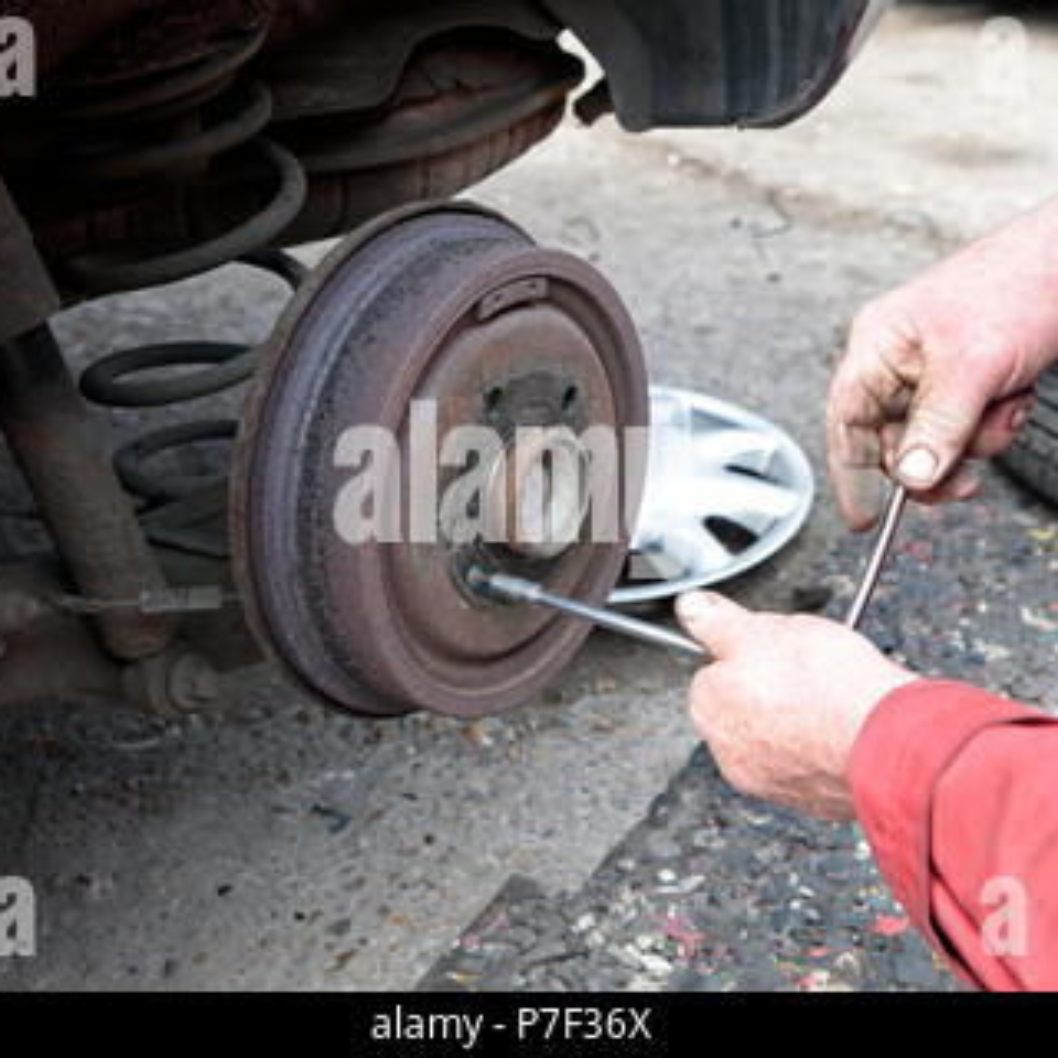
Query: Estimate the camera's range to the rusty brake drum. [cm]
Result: 106.0
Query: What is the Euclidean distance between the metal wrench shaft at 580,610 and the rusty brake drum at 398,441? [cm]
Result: 12.1
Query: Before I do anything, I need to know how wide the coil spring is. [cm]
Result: 12.4
